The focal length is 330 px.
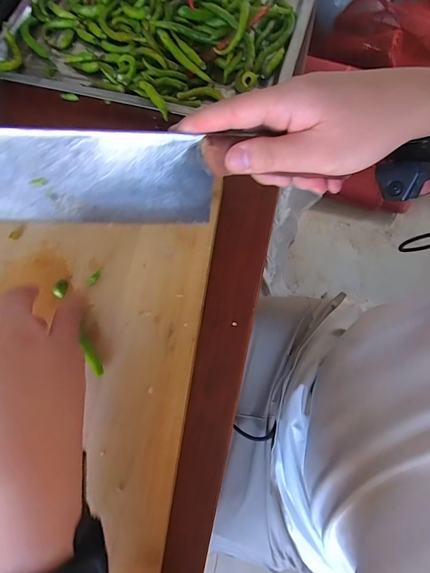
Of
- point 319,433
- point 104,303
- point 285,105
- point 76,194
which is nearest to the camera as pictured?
point 285,105

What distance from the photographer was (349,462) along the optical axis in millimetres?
304

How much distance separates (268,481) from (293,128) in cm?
46.6

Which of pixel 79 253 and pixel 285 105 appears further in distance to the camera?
pixel 79 253

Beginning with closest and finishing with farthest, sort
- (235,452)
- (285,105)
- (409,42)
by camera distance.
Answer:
(285,105), (235,452), (409,42)

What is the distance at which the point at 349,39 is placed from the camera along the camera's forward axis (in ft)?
3.426

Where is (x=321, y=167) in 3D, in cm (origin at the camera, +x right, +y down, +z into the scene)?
(6.9, -7.7, 20.8)

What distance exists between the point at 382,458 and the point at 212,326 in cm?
16.7

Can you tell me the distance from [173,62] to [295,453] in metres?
0.513

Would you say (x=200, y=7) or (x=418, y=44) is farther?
(x=418, y=44)

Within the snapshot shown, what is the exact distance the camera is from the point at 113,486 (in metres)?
0.267

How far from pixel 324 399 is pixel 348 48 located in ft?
3.903

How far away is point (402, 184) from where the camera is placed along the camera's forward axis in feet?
0.804

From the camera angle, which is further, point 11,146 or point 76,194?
point 76,194

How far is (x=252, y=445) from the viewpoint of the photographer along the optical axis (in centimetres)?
49.7

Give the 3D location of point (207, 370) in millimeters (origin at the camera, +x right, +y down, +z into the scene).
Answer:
(-7, 73, 297)

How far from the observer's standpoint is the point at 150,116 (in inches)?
15.16

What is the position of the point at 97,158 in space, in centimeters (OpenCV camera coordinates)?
(-8.1, -8.9, 22.2)

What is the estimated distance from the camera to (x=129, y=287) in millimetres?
307

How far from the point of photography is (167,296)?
302 millimetres

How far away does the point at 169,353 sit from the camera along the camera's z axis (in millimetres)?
288

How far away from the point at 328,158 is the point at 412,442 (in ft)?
0.671

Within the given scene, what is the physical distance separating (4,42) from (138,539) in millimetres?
570
